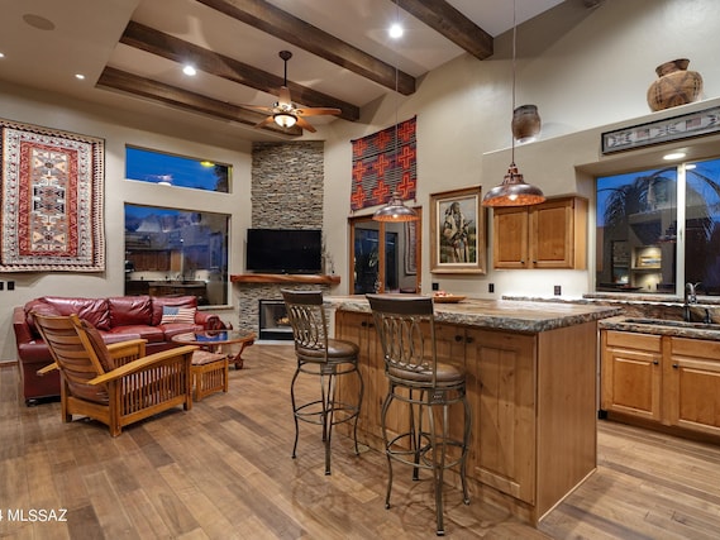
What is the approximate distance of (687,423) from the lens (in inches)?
118

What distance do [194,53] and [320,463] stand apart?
5.11 m

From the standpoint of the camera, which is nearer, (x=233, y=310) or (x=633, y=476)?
(x=633, y=476)

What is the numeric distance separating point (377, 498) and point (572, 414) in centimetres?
125

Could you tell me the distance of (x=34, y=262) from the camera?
17.7 ft

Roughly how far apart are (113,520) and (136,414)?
4.36ft

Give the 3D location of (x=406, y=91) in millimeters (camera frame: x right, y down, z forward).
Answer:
(705, -2687, 5833)

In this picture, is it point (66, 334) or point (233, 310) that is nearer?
point (66, 334)

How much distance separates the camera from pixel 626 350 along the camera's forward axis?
3307 mm

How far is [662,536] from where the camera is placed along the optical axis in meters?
1.92

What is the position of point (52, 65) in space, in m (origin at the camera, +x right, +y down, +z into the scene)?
(-3.75, -2.50, 4.74)

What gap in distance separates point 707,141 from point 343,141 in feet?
16.8

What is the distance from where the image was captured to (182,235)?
6.94 metres

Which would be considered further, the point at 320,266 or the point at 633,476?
the point at 320,266

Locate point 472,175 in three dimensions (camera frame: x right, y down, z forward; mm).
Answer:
(1452, -1223, 4990)

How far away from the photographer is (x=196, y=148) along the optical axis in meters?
6.94

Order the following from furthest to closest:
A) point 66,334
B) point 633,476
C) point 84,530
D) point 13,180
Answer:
1. point 13,180
2. point 66,334
3. point 633,476
4. point 84,530

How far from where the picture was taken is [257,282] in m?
7.19

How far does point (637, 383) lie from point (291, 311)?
2950mm

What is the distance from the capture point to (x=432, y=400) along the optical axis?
2023 millimetres

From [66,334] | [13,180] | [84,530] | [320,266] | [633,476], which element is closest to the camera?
[84,530]

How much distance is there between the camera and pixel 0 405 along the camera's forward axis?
375cm

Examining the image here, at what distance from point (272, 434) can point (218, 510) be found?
1006 mm
